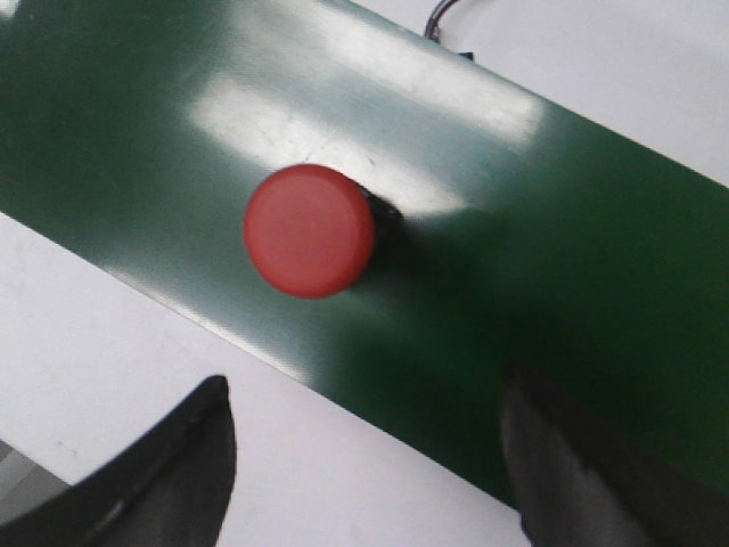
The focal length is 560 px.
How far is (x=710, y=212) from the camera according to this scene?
21.0 centimetres

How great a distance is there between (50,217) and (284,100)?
0.377 feet

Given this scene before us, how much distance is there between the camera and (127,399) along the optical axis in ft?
1.05

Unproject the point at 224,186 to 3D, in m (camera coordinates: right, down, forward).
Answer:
(-0.057, -0.031, 0.235)

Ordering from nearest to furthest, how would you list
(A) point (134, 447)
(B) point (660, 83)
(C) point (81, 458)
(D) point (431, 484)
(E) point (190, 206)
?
(A) point (134, 447) → (E) point (190, 206) → (B) point (660, 83) → (D) point (431, 484) → (C) point (81, 458)

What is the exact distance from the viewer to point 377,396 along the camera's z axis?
232 millimetres

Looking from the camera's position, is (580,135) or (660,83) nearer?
(580,135)

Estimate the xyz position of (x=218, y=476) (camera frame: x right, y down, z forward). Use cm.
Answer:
(-2.6, 3.9, 10.3)

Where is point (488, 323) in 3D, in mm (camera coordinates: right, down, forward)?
(51, 25, 224)

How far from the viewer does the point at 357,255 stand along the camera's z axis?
0.443ft

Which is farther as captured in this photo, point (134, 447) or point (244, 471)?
point (244, 471)

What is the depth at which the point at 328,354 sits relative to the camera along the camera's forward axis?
0.23m

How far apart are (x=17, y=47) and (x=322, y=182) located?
0.19 metres

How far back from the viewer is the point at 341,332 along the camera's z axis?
232 millimetres

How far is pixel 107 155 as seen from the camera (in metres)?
0.24

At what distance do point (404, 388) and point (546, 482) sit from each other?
0.14 metres

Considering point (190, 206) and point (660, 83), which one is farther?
point (660, 83)

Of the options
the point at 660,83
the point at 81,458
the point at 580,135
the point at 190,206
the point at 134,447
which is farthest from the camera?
the point at 81,458

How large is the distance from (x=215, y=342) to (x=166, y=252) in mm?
88

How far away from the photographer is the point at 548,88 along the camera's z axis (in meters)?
0.28

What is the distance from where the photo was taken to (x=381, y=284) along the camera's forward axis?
0.751 ft

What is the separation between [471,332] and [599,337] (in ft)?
0.16

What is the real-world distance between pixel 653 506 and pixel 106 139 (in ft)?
0.79
